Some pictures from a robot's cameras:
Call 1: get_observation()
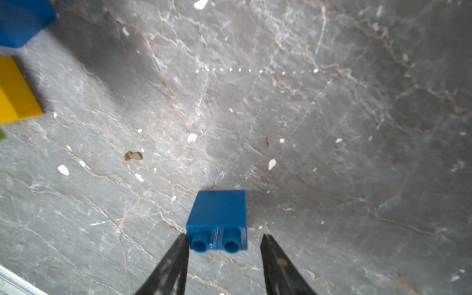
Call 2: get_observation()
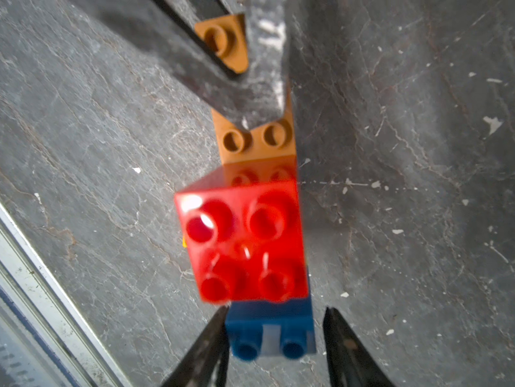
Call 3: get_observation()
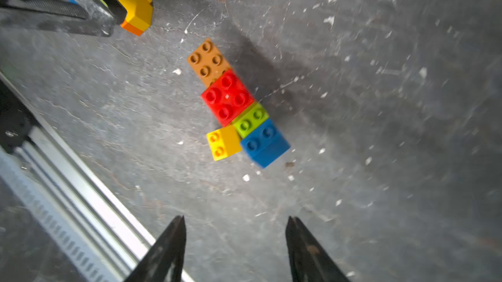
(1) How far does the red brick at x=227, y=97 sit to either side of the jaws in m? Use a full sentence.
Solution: Lining my fingers up with the red brick at x=227, y=97 takes a sideways move of 0.010 m to the left.
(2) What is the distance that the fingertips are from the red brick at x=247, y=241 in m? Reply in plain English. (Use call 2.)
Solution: Distance from the fingertips to the red brick at x=247, y=241: 0.056 m.
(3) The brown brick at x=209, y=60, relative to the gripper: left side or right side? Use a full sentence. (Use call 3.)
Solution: To line up with the brown brick at x=209, y=60, the gripper must shift left.
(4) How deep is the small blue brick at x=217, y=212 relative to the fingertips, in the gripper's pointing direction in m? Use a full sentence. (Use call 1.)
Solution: The small blue brick at x=217, y=212 lies ahead of the gripper tips, along the gripper axis, by 0.007 m.
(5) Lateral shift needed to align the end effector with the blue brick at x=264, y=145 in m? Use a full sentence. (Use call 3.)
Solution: Relative to the jaws, the side-to-side position of the blue brick at x=264, y=145 is 0.020 m to the right.
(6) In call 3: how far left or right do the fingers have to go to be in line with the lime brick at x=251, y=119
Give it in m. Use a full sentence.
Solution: Centering the tool tip on the lime brick at x=251, y=119 calls for a sideways translation of 0.009 m to the right.
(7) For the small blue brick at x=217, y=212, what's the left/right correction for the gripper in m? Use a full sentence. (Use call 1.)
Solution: To be in line with the small blue brick at x=217, y=212, the fingertips should slide 0.006 m to the left.
